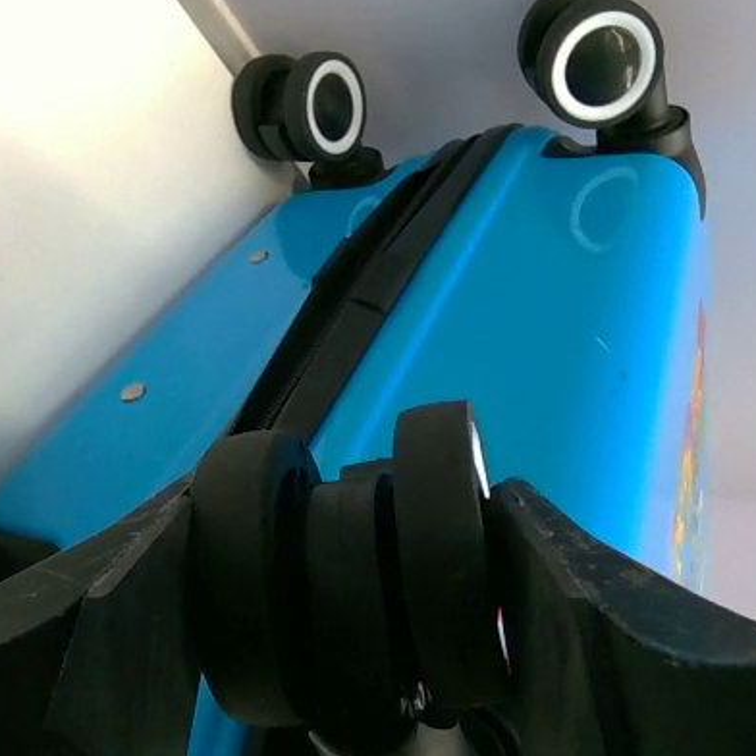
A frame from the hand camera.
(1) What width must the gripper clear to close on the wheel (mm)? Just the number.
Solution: 14
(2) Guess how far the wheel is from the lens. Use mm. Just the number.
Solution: 116
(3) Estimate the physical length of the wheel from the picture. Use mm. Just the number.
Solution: 51
